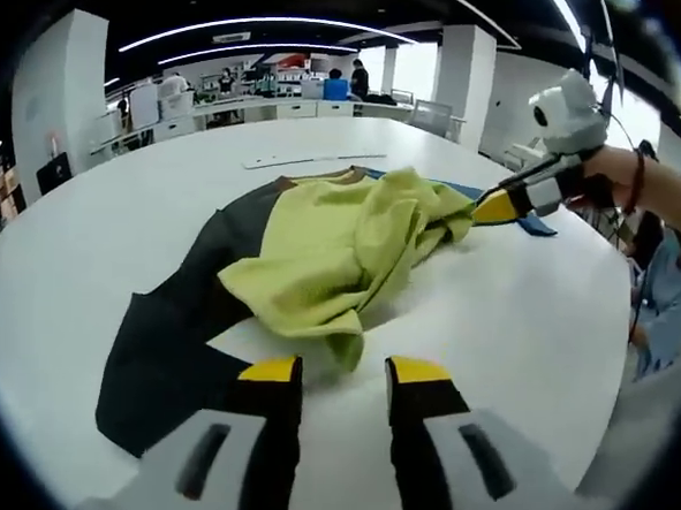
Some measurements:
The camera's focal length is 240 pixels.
> The dark grey panel near 169,332: more than 7 cm from the lens or not? Write 1 for yes and 0 for no.
1
> What's the depth to the white table near 515,332?
15.4 cm
> In the actual world, the white table near 515,332 is how far from the dark grey panel near 169,332?
26.2 cm
> Find the real distance, not the image one, between the spot at 482,119 and the spot at 205,217.
489.1 cm
